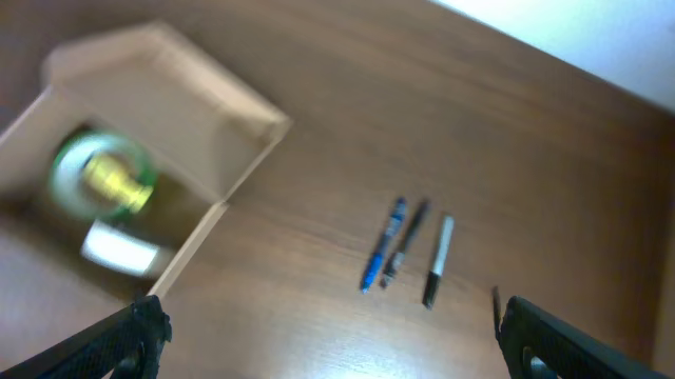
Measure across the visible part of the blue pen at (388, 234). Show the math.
Actual size ≈ 14.1 cm
Endpoints: (363, 291), (404, 200)
Apparent size = sqrt((404 - 363)^2 + (291 - 200)^2) = 100 px
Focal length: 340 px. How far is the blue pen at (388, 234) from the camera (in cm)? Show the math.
Distance = focal length * actual size / apparent size = 340 * 14.1 / 100 = 47.9 cm
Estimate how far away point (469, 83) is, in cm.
54.4
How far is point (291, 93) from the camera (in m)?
0.48
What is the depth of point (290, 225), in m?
0.46
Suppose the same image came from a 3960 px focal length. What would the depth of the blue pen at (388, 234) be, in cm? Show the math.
Distance = focal length * actual size / apparent size = 3960 * 14.1 / 100 = 558.4 cm
